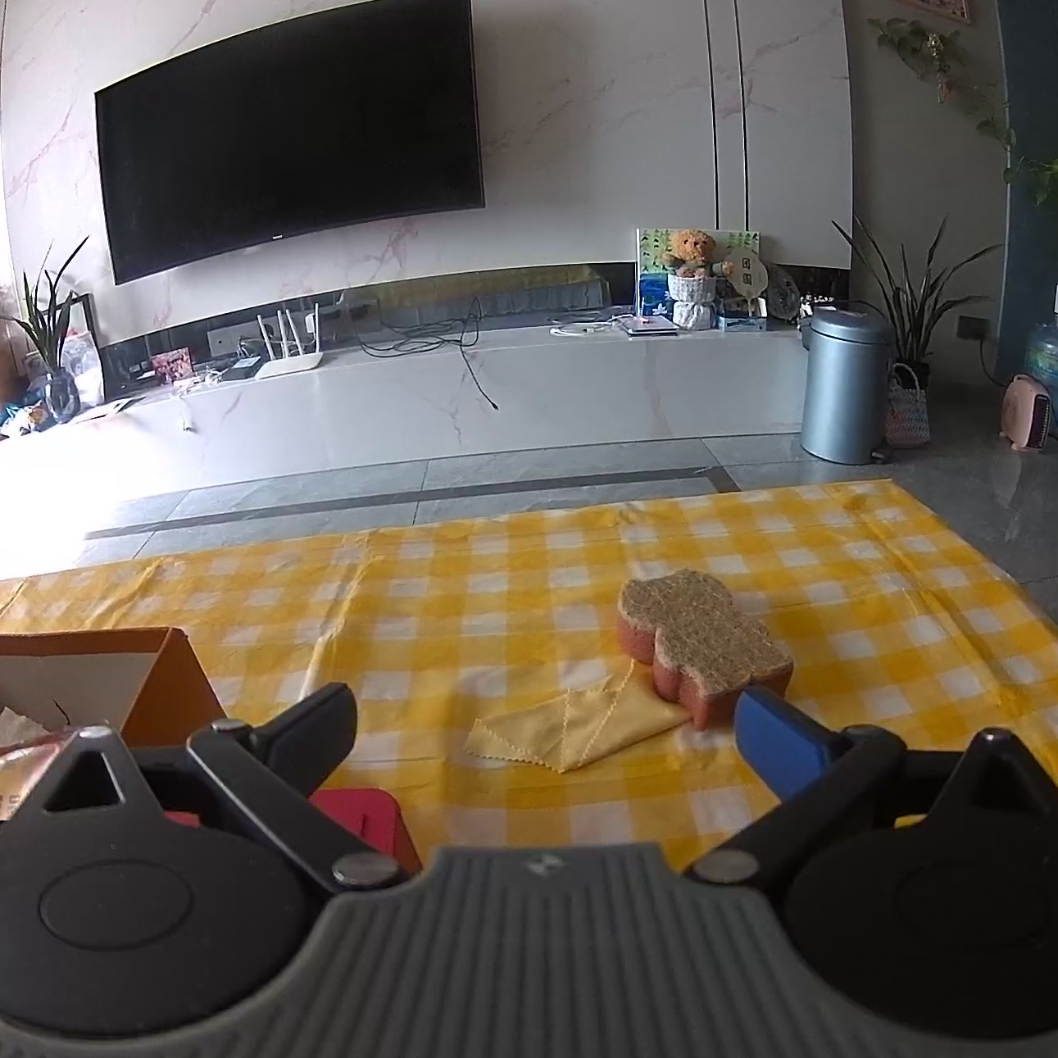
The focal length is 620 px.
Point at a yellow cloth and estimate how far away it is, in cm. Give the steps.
Position in the image: (582, 727)
Endpoints: (489, 757), (657, 696)
Apparent span = √((657 - 489)² + (757 - 696)²) = 179 px
Real span ≈ 10.1 cm
Distance = focal length · real span / apparent span = 620 · 10.1 / 179 = 35.0 cm
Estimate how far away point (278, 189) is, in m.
1.37
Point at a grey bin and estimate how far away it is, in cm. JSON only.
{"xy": [851, 346], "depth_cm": 137.7}
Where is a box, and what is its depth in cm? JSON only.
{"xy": [58, 686], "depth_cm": 25.9}
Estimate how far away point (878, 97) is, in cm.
138.8
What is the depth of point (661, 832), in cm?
27.4
